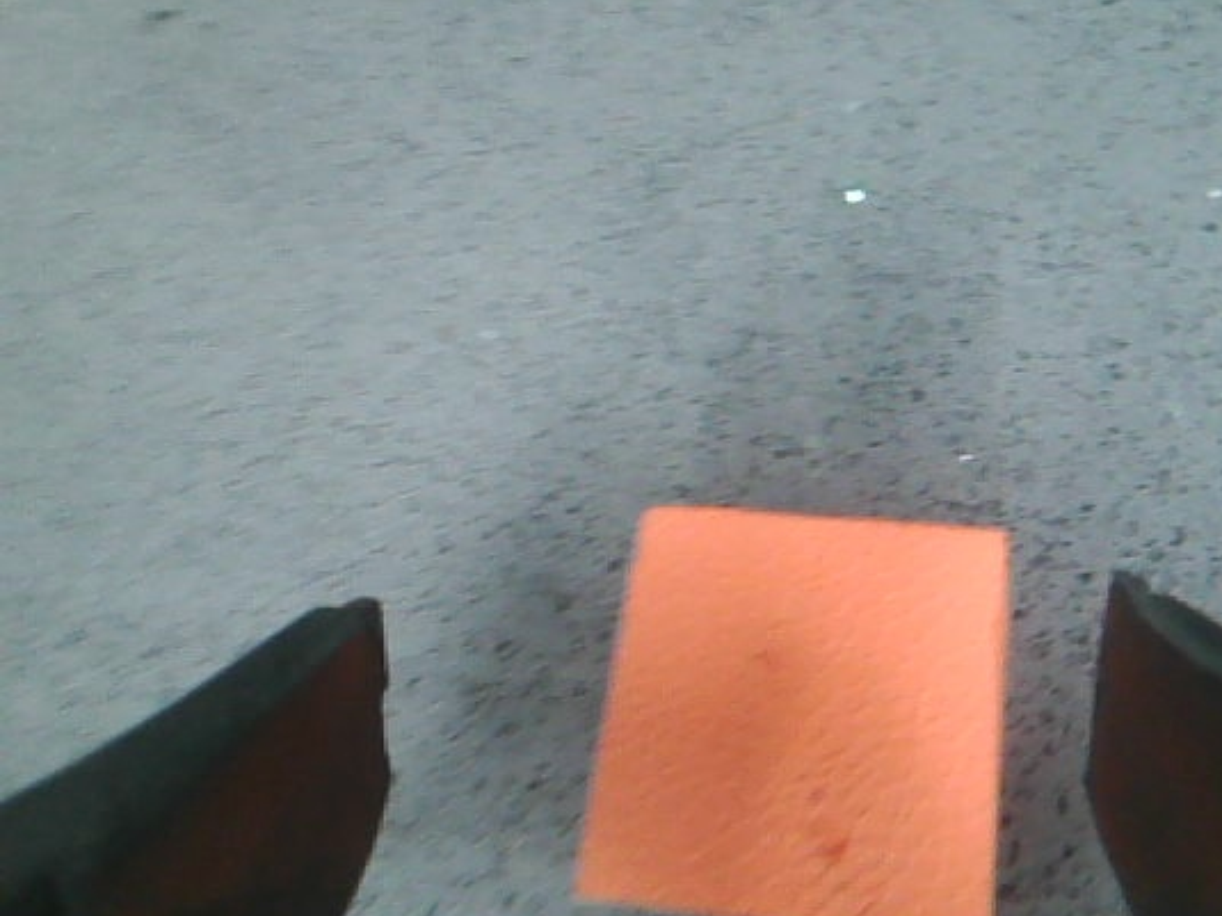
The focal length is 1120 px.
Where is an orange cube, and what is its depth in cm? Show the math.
Location: (800, 770)
Edge pixels: (606, 716), (998, 746)
Apparent span = sqrt((998 - 606)**2 + (746 - 716)**2) = 393 px
Physical span ~ 5.9 cm
Depth = focal length * physical span / apparent span = 1120 * 5.9 / 393 = 16.8 cm
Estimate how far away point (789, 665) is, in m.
0.170
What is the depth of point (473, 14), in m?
0.326
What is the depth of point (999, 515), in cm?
23.5
